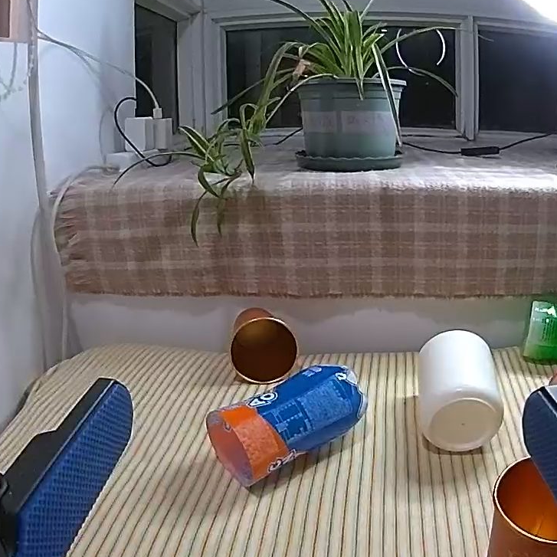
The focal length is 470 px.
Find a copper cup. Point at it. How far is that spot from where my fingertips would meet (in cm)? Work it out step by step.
Where the fingertips would meet: pixel (322, 376), depth ≈ 13.1 cm
Copper cup: pixel (262, 345), depth ≈ 49.9 cm
Ahead = object depth − fingertip depth = 49.9 − 13.1 = 36.8 cm
Right of the fingertips ≈ -6.5 cm
Down from the fingertips ≈ 6.4 cm
Distance = √(ahead² + right² + down²) = √(36.8² + (-6.5)² + 6.4²) = 37.9 cm
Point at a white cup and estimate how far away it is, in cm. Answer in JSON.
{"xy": [457, 401], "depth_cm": 34.1}
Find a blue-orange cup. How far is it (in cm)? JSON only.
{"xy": [287, 433], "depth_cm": 33.2}
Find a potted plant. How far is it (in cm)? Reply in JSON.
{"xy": [348, 121], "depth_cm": 57.4}
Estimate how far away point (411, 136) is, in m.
1.213
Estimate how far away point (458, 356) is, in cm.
38.6
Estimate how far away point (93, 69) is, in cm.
61.9
